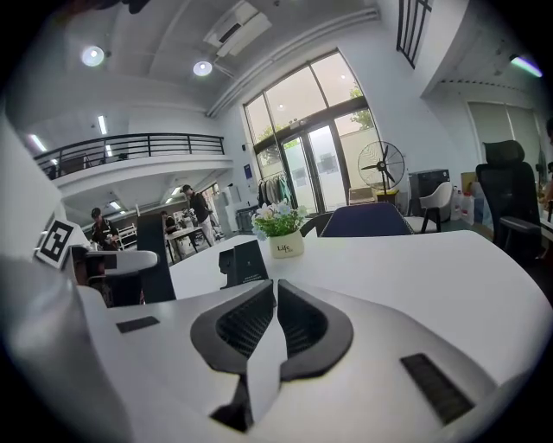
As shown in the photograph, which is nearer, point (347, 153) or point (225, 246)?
point (225, 246)

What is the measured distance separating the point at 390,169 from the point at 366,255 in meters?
2.890

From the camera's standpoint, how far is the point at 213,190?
19.802 feet

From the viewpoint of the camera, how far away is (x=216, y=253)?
0.627m

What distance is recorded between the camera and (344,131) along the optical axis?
2.560m

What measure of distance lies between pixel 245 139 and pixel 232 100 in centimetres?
187.0

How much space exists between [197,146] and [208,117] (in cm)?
158.2

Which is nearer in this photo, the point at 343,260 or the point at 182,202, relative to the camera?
the point at 343,260

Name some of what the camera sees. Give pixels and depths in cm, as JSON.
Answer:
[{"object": "black block", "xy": [243, 262], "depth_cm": 29.6}]

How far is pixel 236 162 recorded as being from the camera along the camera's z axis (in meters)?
4.432

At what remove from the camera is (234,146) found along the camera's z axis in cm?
428.8

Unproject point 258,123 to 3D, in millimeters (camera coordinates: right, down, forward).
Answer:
(-593, -3193, 3825)

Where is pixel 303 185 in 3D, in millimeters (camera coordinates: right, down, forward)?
(770, -927, 3604)

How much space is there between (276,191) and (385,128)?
2.979 metres

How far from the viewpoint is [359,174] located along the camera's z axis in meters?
2.680

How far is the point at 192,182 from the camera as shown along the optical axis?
5555 mm

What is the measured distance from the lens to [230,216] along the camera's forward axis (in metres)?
4.801
